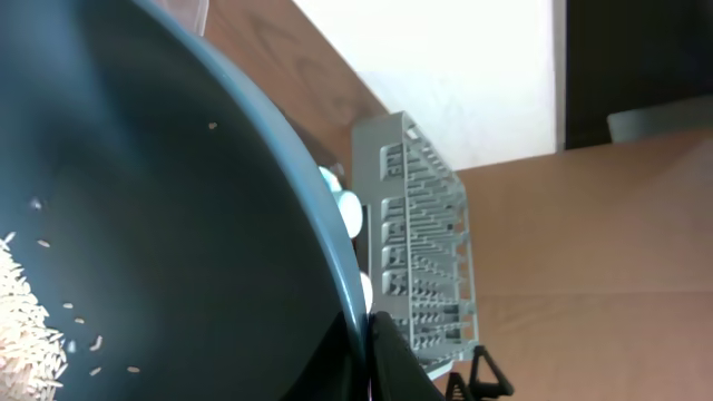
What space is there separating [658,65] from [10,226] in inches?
40.82

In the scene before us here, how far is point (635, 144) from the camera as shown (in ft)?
3.205

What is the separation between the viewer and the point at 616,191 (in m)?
0.967

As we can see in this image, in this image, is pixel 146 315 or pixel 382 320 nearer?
pixel 382 320

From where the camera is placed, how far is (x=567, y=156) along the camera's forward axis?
1.056m

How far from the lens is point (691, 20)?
0.661 m

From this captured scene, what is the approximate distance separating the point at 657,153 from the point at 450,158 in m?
0.536

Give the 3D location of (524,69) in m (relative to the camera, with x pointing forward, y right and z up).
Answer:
(0.721, 0.331, 0.264)

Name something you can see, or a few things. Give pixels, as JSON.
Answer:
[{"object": "bowl", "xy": [168, 224]}]

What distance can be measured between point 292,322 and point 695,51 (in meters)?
0.997

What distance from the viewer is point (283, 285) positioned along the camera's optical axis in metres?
0.123

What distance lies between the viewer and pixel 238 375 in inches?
5.46

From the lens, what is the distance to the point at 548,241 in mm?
1018

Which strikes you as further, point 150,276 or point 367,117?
point 367,117

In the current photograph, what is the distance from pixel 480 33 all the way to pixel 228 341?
2.144 ft

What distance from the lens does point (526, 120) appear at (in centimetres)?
90.9

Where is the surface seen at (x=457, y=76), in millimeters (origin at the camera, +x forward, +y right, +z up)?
(737, 200, 255)

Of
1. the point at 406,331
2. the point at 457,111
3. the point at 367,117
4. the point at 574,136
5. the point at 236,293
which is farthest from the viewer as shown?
the point at 574,136
